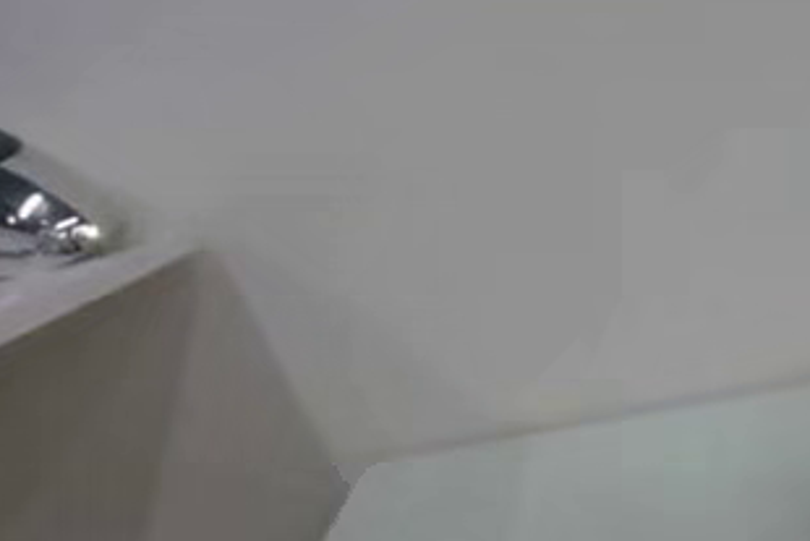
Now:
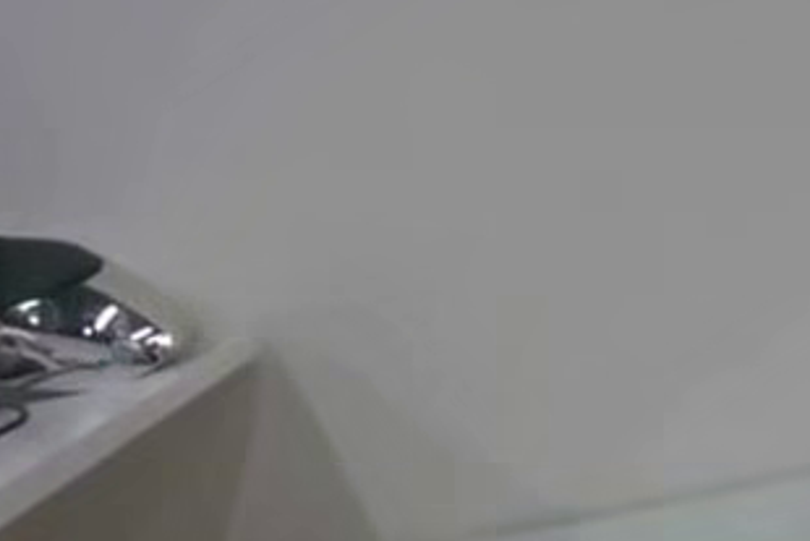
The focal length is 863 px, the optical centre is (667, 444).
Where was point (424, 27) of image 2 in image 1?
out of view
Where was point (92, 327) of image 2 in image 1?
[16, 216]
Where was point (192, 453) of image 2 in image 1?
[125, 356]
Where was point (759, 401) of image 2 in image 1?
[709, 313]
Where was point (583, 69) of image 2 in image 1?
out of view
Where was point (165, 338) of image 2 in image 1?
[92, 229]
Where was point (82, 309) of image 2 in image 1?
[1, 195]
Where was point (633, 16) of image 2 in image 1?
out of view
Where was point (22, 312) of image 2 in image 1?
out of view
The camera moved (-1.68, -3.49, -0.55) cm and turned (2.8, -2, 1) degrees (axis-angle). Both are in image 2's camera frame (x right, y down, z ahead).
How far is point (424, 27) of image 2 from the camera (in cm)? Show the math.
Same point in image 1: out of view, so can't triangulate
Depth ~ 57.3 cm
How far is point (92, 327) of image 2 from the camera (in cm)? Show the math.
Same point in image 1: (16, 216)
Lens distortion: too large to triangulate
Depth ~ 56.9 cm
